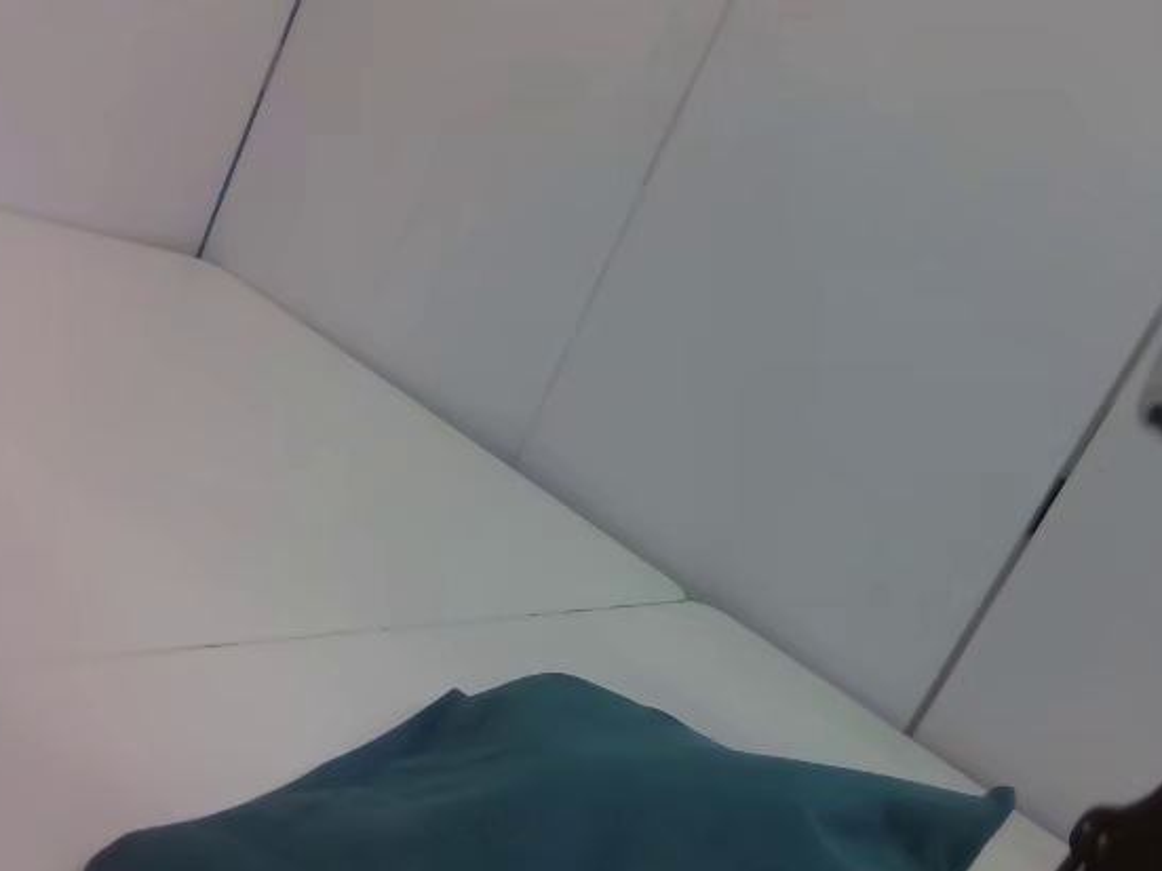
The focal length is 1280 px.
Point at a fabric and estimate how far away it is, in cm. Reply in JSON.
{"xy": [543, 848], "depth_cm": 41.4}
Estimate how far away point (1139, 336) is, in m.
0.802
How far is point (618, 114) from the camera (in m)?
1.000
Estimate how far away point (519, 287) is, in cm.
105.2
